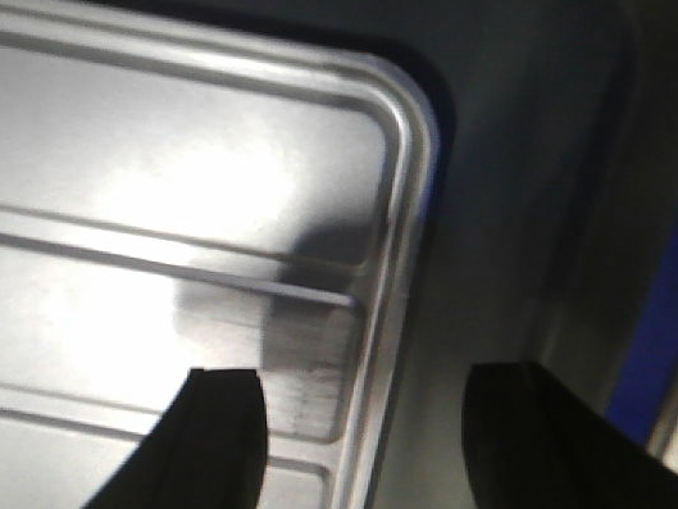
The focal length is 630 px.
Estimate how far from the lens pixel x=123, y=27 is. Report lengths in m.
Approx. 0.128 m.
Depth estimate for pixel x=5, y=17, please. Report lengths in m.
Approx. 0.129 m.
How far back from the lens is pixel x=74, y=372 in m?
Approx. 0.152 m.
